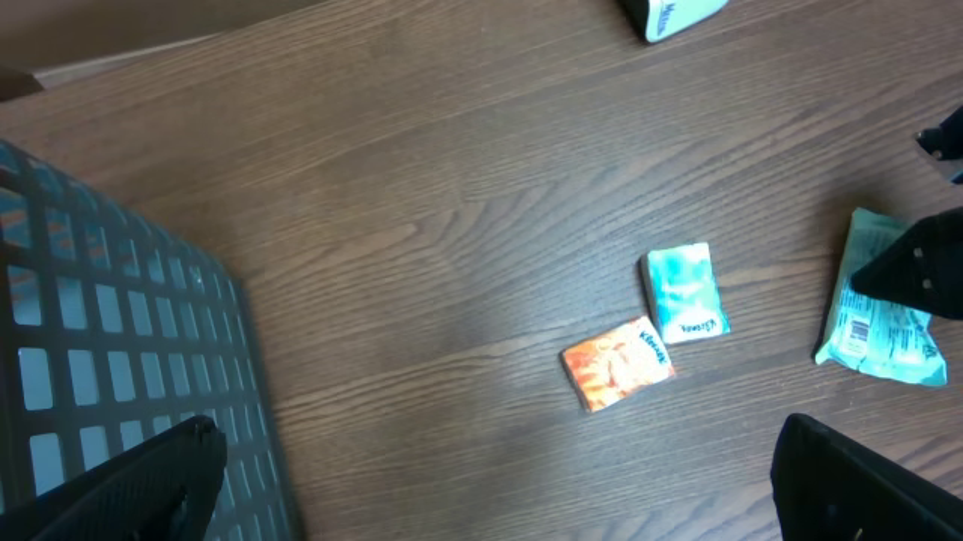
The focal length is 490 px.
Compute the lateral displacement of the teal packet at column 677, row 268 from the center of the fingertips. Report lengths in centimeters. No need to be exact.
15 right

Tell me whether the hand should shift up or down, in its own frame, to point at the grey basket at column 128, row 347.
down

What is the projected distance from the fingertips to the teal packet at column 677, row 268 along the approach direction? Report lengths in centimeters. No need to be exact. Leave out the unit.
28

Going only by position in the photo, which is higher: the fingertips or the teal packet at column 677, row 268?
the teal packet at column 677, row 268

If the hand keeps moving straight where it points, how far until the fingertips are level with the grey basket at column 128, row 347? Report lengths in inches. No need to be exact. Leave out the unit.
5

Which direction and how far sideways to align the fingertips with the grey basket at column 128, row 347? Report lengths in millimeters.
185 left

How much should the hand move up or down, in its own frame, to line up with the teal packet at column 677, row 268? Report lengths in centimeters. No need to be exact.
9 down

